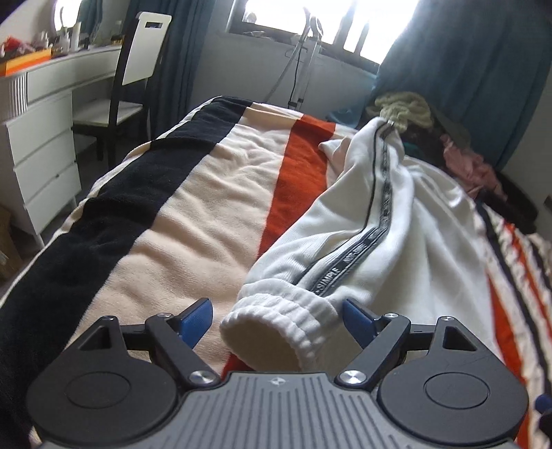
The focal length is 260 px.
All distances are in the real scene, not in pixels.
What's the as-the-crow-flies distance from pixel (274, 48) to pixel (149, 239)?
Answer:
~1.673 m
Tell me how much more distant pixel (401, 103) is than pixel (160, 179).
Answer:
Pixel (401, 103) sits 0.979 m further back.
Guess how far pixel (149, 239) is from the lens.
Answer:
Maybe 0.243 m.
